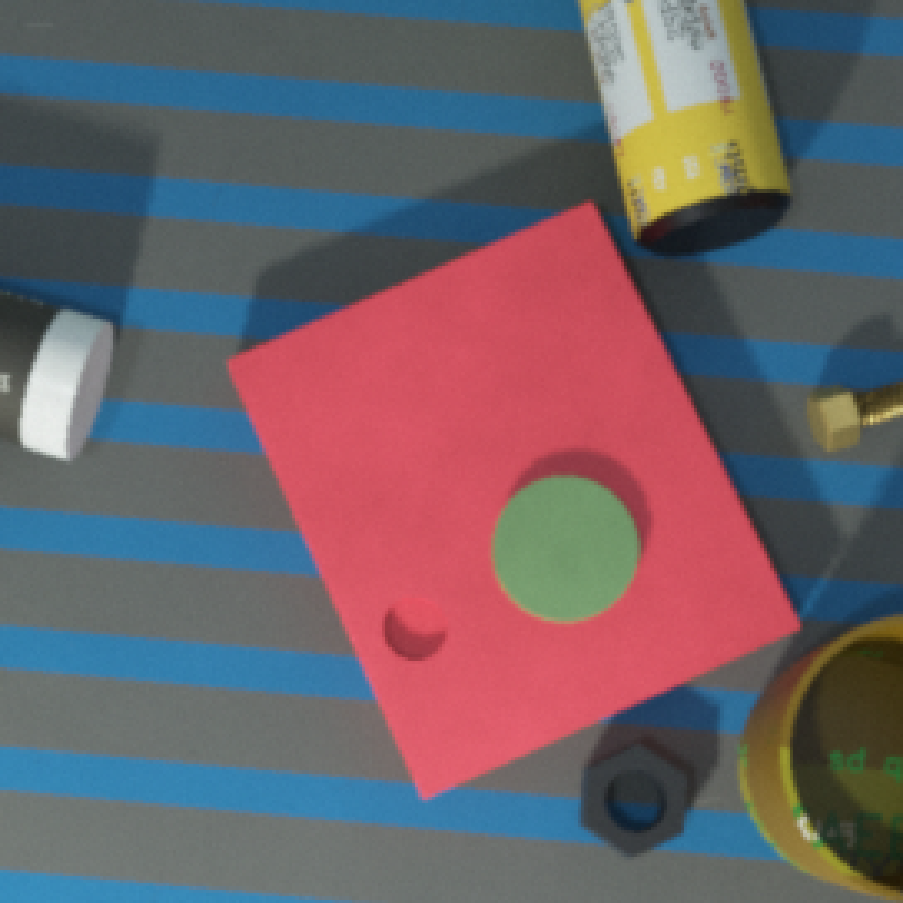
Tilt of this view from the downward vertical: 12°
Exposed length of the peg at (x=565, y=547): 0.006 meters
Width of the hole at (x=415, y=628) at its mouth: 0.021 meters
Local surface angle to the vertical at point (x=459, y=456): 90°
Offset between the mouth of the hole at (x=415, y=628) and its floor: 0.006 meters
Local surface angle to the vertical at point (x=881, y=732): 90°
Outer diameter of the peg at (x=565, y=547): 0.048 meters
